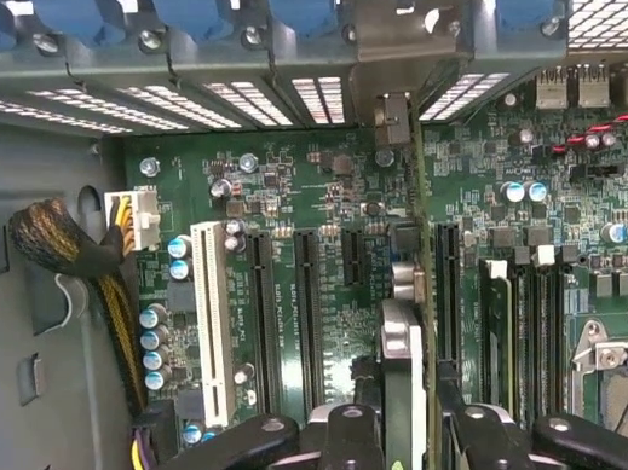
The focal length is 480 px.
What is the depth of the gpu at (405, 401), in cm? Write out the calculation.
Actual span ≈ 1.2 cm
Endpoints: (383, 403), (426, 401)
Span in the image = √((426 - 383)² + (403 - 401)²) = 43 px
Distance from the camera = focal length × actual span / span in the image = 480 × 1.2 / 43 = 13.4 cm
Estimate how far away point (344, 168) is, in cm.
20.5
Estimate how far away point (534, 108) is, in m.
0.201
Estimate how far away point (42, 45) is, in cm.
9.2
